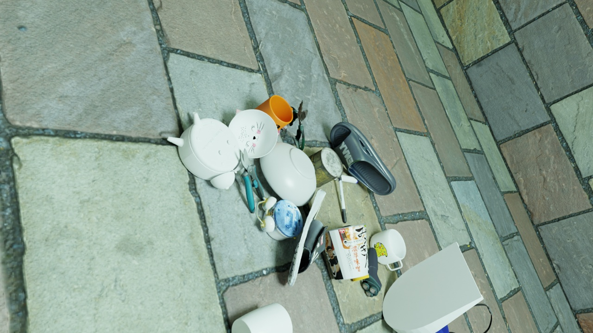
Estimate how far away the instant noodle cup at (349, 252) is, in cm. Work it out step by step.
Edges: (346, 226), (346, 279)
Physical size across the line of sight ≈ 13.4 cm
Size in pixels = 279 - 226 = 53 px
Focal length ≈ 430 px
Distance = focal length * physical size / size in pixels = 430 * 13.4 / 53 = 108.7 cm
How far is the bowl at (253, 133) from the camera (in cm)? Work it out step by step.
Edges: (228, 127), (277, 127)
Physical size across the line of sight ≈ 11.4 cm
Size in pixels = 277 - 228 = 49 px
Distance = focal length * physical size / size in pixels = 430 * 11.4 / 49 = 100.0 cm
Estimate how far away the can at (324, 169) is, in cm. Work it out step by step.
Edges: (318, 151), (332, 180)
Physical size across the line of sight ≈ 8.8 cm
Size in pixels = sqrt((332 - 318)^2 + (180 - 151)^2) = 32 px
Distance = focal length * physical size / size in pixels = 430 * 8.8 / 32 = 118.3 cm
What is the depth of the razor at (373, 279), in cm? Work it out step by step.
Edges: (369, 248), (376, 295)
Physical size across the line of sight ≈ 13.2 cm
Size in pixels = sqrt((376 - 369)^2 + (295 - 248)^2) = 48 px
Distance = focal length * physical size / size in pixels = 430 * 13.2 / 48 = 118.2 cm
